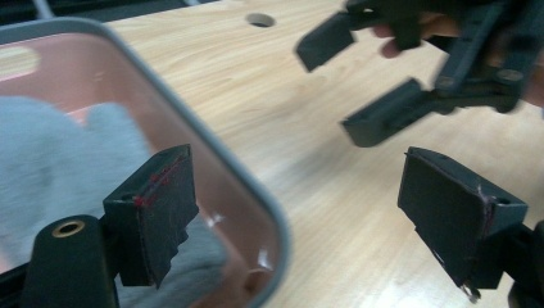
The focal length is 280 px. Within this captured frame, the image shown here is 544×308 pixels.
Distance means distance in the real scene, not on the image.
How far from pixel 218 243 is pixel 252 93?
8.76 inches

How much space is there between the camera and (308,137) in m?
0.31

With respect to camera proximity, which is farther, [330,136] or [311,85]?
[311,85]

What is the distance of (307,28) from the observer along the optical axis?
0.47 m

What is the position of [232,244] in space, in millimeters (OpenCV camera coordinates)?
(-28, 67, 205)

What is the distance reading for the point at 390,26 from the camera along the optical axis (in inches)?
7.23

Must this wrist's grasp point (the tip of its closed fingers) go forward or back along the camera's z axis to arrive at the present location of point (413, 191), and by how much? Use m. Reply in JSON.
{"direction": "back", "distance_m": 0.021}

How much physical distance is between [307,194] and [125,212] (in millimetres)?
212

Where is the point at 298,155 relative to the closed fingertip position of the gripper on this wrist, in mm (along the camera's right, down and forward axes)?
(18, -4, 178)

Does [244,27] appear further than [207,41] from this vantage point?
Yes

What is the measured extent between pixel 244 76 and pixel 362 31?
0.902 feet

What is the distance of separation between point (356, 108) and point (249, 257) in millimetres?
245

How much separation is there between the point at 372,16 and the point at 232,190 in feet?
0.47

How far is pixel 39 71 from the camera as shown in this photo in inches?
9.23

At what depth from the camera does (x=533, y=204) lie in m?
0.30

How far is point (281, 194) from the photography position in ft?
0.84

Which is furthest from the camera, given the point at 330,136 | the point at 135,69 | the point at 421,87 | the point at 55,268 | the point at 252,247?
the point at 330,136

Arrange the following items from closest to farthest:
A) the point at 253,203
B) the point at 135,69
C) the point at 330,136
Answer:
1. the point at 253,203
2. the point at 135,69
3. the point at 330,136

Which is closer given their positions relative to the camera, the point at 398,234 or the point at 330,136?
the point at 398,234

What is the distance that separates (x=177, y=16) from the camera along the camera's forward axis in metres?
0.43

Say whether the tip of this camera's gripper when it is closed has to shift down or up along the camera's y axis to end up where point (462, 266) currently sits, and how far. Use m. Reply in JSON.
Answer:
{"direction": "down", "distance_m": 0.023}

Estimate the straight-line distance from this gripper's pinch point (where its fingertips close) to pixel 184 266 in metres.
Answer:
0.08

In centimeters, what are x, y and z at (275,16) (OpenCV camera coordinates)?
(0.8, -24.0, 48.4)

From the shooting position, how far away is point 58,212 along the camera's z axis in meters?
0.15

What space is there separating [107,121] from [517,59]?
0.25 meters

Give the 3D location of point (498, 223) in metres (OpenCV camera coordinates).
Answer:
(0.053, 0.017, 0.065)

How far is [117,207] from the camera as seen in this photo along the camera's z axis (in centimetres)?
6.3
